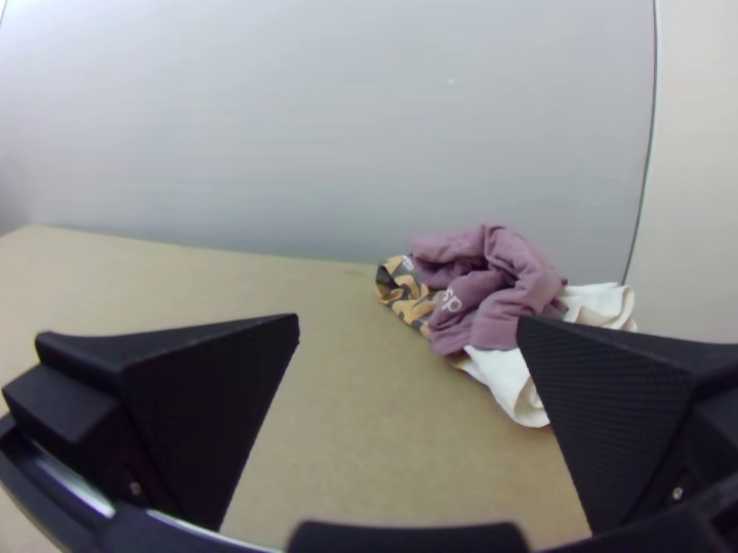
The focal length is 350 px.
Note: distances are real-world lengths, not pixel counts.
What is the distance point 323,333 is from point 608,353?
34.0 cm

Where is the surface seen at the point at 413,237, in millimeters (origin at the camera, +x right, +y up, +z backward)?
(78, 69, -613)

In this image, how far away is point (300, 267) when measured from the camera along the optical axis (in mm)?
547

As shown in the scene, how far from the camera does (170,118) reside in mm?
541

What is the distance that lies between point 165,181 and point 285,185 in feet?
0.827

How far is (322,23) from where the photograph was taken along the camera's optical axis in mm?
477

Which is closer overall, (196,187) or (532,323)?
(532,323)

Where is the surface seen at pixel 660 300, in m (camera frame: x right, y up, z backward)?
(0.741, -0.089, -0.678)

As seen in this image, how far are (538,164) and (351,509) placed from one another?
60.6 cm

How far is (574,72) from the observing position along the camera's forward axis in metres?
0.491

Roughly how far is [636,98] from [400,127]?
0.511m

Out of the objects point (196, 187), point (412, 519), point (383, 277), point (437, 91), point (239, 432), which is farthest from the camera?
point (196, 187)

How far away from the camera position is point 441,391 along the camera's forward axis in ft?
0.982

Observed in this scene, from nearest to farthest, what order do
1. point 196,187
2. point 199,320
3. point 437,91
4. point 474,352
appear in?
point 474,352 < point 199,320 < point 437,91 < point 196,187

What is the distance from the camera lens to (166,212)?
599 millimetres

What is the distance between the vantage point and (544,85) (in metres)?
0.506

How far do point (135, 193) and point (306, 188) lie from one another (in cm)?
37.2

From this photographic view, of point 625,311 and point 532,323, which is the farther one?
point 625,311

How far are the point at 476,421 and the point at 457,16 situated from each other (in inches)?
23.59

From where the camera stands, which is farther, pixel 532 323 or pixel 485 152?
pixel 485 152

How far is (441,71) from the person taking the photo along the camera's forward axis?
1.665ft

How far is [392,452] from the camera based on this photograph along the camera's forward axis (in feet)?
0.766

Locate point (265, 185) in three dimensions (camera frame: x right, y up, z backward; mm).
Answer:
(-183, 153, -583)
